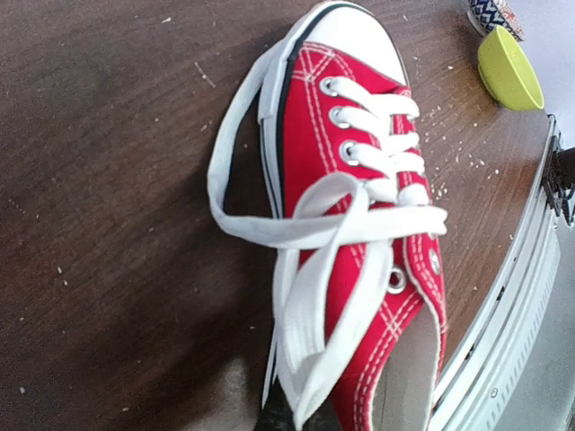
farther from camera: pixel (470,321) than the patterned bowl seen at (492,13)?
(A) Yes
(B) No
B
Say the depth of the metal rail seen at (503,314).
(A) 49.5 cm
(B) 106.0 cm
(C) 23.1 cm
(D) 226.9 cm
C
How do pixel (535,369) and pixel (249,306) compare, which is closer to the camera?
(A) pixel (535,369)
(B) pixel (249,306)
B
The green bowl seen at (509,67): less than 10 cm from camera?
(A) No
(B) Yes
A
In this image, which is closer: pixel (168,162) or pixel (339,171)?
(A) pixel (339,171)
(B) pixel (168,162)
A
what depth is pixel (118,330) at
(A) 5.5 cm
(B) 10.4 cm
B
